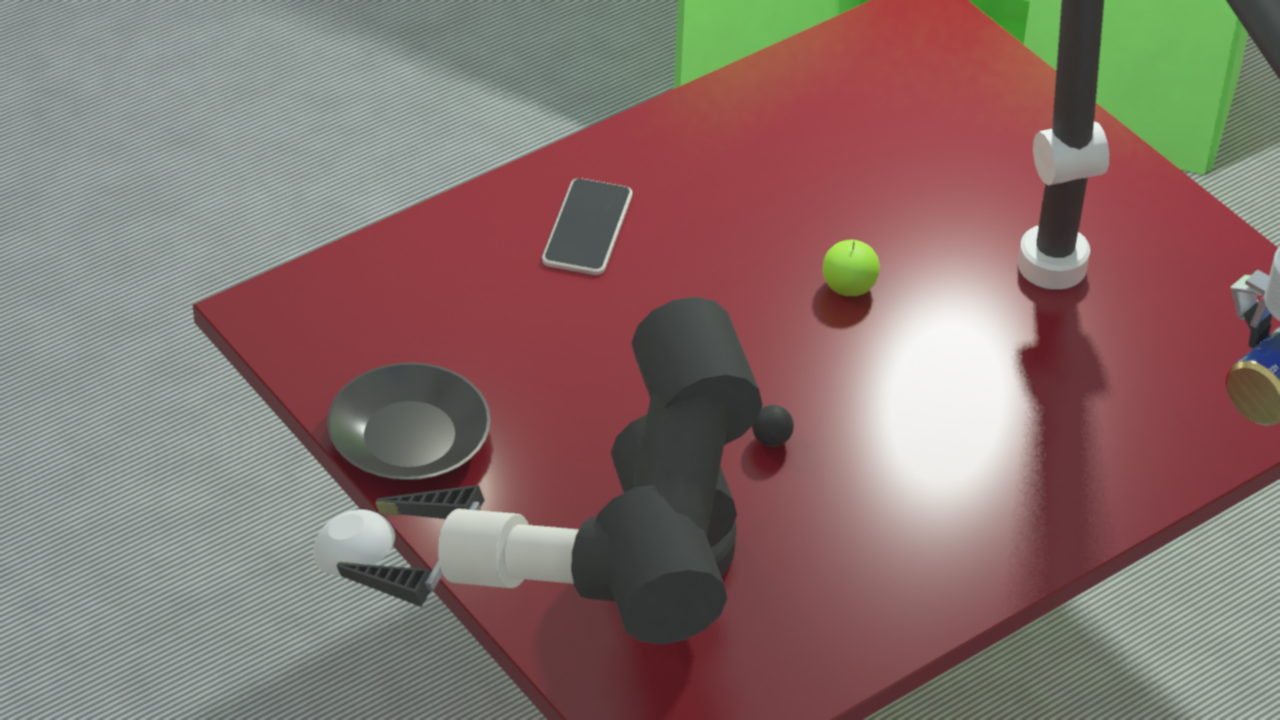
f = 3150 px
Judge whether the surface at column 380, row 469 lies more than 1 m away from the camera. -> Yep.
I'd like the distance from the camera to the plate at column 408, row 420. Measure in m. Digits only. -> 3.21
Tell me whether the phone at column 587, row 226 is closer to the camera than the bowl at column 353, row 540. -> Nope.
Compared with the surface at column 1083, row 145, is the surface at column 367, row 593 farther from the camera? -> Yep.
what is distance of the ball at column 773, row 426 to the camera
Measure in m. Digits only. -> 3.18
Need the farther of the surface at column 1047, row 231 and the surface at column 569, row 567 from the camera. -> surface at column 1047, row 231
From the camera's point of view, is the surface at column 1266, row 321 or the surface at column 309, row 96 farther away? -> surface at column 309, row 96
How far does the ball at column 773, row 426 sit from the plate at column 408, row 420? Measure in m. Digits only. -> 0.37
